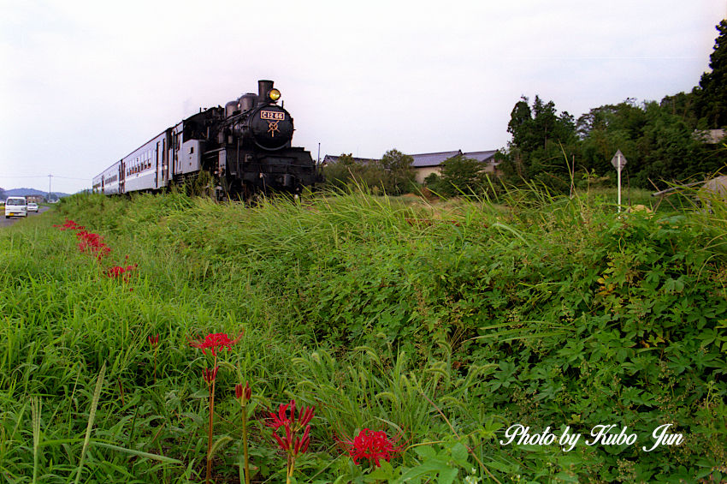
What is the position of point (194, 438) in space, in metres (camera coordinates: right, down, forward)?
(-0.75, 0.87, 2.07)

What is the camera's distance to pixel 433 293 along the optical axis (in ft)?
10.5

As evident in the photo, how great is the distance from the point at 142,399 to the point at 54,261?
2876mm

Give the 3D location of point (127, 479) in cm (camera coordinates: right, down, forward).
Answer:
(-90, 90, 177)

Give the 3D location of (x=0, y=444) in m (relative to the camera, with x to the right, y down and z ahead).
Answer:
(-1.34, 0.74, 1.73)

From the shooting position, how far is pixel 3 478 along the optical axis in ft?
5.49

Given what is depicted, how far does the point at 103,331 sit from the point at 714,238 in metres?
3.26

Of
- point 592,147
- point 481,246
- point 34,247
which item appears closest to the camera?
point 481,246

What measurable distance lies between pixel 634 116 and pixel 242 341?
2751 centimetres

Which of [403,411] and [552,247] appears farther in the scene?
[552,247]

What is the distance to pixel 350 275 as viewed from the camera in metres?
3.95

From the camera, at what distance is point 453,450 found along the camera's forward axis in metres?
1.31

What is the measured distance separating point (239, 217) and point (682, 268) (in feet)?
19.3

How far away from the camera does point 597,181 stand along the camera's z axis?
3562 mm

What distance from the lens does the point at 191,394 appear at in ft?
7.99

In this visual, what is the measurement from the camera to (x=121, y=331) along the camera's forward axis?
2680mm

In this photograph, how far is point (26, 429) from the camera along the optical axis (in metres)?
1.98

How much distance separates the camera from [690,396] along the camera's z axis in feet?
6.85

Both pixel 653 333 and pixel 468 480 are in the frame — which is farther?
pixel 653 333

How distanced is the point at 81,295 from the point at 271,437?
7.12 feet

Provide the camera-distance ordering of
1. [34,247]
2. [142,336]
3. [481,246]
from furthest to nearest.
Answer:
[34,247]
[481,246]
[142,336]

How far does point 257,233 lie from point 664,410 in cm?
478
